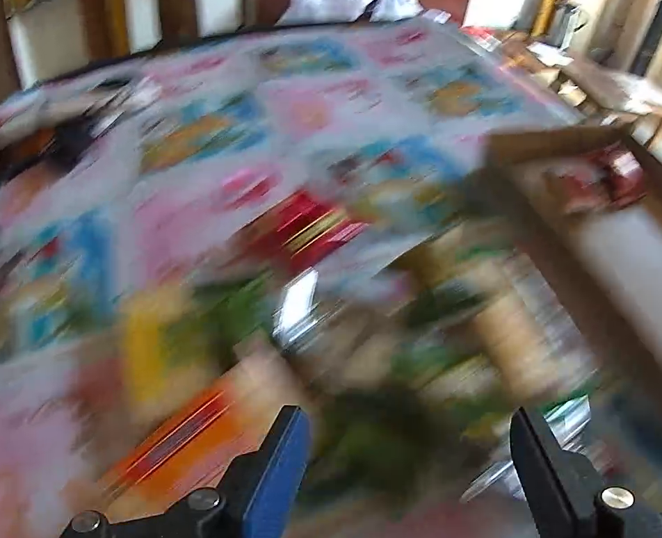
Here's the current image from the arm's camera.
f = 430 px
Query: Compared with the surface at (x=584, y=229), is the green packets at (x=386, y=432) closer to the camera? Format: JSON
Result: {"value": true}
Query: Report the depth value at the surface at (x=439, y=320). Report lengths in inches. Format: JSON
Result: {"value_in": 8.1}
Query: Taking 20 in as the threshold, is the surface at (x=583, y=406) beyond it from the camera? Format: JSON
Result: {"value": false}
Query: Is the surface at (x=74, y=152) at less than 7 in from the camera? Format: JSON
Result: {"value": false}
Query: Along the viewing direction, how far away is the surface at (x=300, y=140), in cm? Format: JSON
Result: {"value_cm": 38.6}
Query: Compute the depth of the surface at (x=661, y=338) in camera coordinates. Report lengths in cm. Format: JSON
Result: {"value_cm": 24.7}
